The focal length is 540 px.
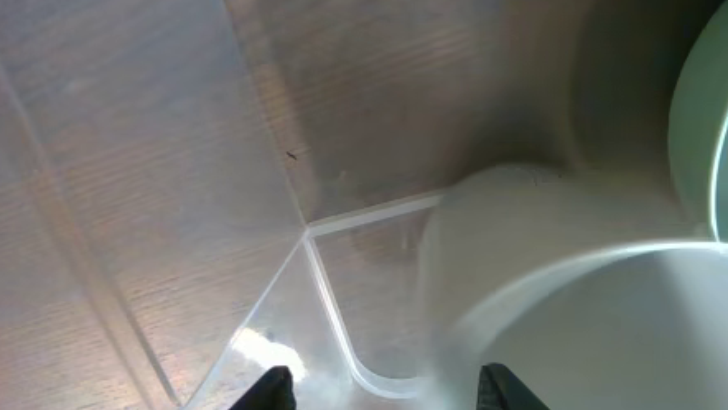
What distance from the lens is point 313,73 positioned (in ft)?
0.55

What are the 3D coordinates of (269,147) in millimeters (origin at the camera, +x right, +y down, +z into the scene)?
(-31, -19, 177)

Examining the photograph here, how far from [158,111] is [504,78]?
0.11 metres

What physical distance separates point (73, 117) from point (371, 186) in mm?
99

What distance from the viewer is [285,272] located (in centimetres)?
19.4

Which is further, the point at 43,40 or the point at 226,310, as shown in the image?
the point at 226,310

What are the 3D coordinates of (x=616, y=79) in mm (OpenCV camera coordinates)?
(79, -39, 163)

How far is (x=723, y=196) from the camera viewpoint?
16.5cm

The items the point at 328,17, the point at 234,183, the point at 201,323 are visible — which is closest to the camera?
the point at 328,17

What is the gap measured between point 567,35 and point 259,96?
0.10 metres

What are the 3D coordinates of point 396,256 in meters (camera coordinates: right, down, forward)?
(0.012, 0.018, 0.189)

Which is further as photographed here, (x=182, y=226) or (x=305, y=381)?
(x=305, y=381)

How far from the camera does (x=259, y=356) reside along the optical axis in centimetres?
20.7

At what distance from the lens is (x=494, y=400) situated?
8.1cm

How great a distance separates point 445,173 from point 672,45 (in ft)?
0.26

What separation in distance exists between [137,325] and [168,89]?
0.298ft

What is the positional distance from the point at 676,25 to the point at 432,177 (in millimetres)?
87

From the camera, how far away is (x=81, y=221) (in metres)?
0.19

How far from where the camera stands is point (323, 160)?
7.00 inches

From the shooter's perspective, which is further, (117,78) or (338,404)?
(338,404)

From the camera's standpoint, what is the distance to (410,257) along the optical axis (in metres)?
0.19

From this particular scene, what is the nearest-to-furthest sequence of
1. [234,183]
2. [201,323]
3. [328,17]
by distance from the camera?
[328,17]
[234,183]
[201,323]

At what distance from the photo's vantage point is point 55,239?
0.19 m
